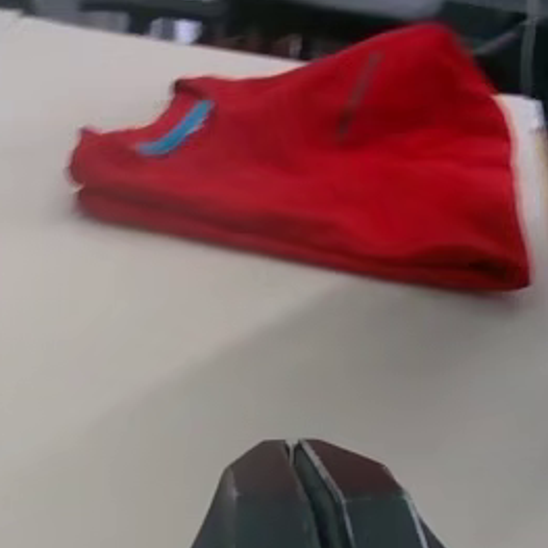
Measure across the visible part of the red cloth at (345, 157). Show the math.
True size ≈ 23.5 cm
Endpoints: (73, 157), (509, 157)
Apparent size = 509 - 73 = 436 px
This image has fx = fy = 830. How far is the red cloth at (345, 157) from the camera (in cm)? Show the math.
Distance from the camera = focal length * true size / apparent size = 830 * 23.5 / 436 = 44.7 cm
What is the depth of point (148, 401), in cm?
29.5
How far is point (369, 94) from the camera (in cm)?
45.1
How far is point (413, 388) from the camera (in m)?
0.311
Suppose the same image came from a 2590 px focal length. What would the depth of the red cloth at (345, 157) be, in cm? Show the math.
Distance from the camera = focal length * true size / apparent size = 2590 * 23.5 / 436 = 139.6 cm
